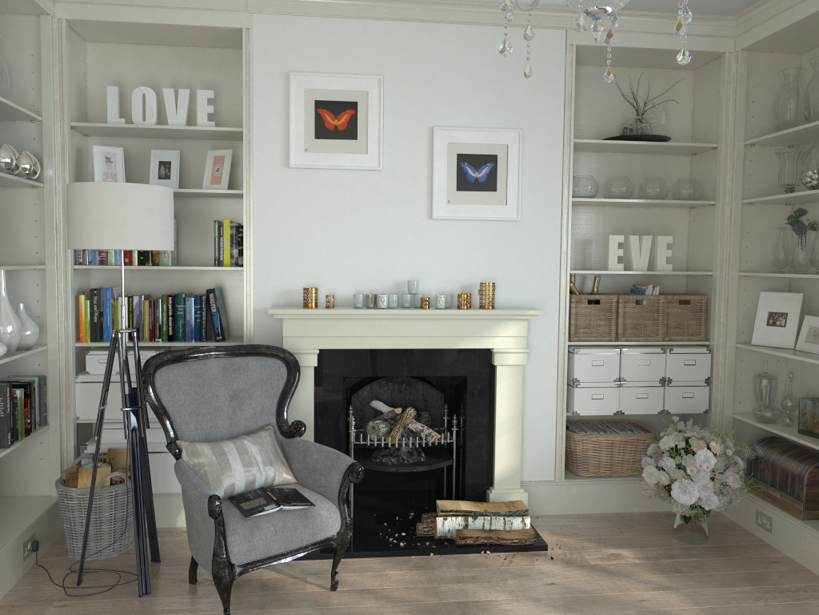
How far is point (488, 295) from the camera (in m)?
3.788
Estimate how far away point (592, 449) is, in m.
4.209
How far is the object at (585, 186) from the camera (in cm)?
413.6
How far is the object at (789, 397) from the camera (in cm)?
394.8
